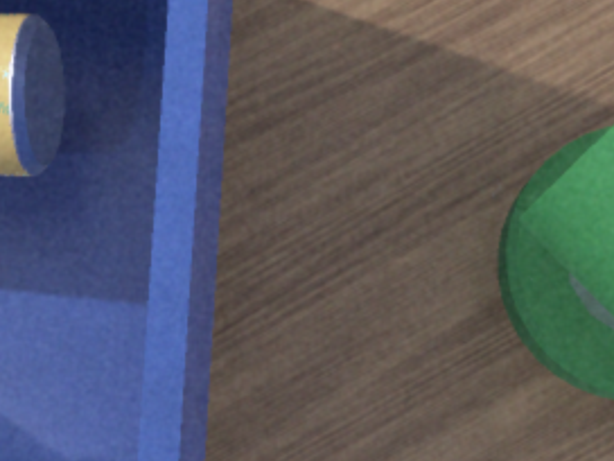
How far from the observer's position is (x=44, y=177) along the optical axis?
737 millimetres

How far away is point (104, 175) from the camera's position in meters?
0.74

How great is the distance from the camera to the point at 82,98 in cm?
74.3

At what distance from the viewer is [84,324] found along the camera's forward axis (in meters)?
0.73

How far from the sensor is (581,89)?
753 millimetres
